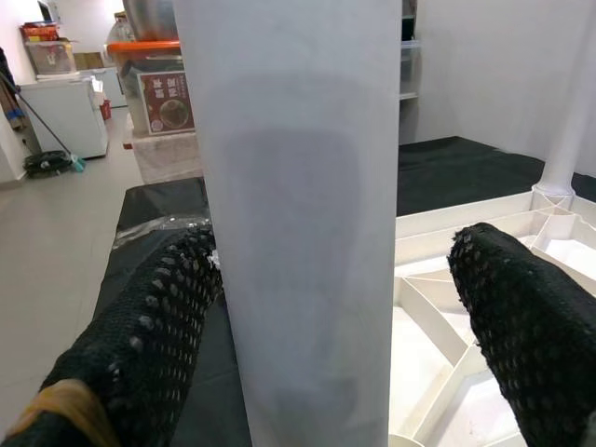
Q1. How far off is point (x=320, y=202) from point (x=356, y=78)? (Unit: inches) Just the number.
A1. 0.9

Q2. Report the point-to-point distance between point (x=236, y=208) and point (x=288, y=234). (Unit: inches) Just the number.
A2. 0.5

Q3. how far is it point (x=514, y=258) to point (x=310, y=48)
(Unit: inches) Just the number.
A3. 2.3

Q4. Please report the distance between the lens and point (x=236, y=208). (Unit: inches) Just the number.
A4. 3.0

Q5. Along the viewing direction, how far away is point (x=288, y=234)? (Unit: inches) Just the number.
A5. 2.8

